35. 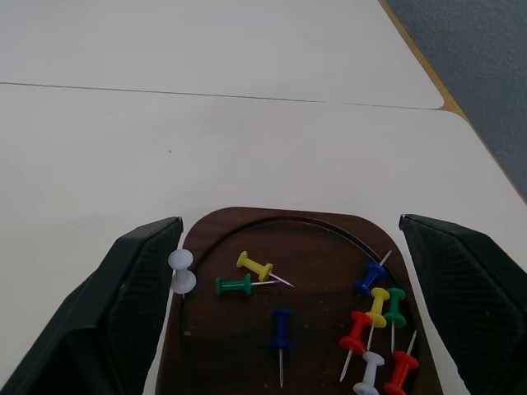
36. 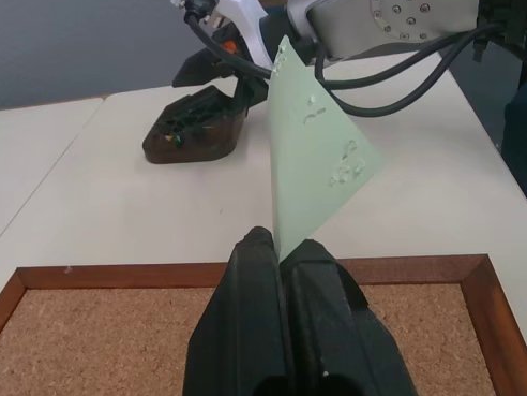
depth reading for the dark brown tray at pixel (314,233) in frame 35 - 167 millimetres
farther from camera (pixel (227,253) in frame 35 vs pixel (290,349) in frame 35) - pixel (227,253) in frame 35
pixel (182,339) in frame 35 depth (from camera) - 130 millimetres
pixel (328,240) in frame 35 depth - 166 millimetres
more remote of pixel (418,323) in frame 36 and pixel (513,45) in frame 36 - pixel (513,45) in frame 36
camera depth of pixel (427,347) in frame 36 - 197 millimetres
